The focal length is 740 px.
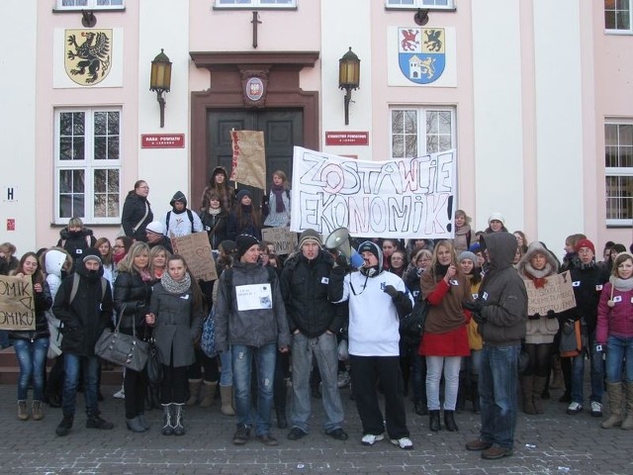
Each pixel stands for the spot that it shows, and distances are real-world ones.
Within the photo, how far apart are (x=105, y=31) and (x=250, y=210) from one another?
15.2 feet

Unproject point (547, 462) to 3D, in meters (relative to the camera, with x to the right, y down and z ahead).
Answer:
(2.07, 2.01, 6.59)

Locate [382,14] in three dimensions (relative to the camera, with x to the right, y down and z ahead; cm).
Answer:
(114, -385, 1271)

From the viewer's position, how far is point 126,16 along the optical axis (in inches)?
497

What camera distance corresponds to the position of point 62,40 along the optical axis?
12.6m

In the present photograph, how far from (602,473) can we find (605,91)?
30.3ft

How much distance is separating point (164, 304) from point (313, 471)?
2.35 m

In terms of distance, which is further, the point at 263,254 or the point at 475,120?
the point at 475,120

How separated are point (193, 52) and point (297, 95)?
73.8 inches

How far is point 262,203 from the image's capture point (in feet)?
37.6

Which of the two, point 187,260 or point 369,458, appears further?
point 187,260

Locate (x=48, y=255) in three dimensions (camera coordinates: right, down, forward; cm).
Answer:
(-317, 22, 873)

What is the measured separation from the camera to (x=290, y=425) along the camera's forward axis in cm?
777

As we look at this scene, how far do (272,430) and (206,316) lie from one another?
1.46m

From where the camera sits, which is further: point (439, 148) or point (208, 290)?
point (439, 148)

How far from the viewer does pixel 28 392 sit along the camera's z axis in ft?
29.4

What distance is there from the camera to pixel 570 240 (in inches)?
357

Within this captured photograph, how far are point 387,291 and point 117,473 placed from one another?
2.92m

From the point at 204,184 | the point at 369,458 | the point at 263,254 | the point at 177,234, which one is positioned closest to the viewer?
the point at 369,458

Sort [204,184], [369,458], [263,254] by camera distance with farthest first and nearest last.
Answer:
1. [204,184]
2. [263,254]
3. [369,458]

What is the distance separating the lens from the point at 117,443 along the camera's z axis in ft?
23.6

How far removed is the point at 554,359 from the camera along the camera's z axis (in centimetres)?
924

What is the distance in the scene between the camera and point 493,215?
10.7 meters
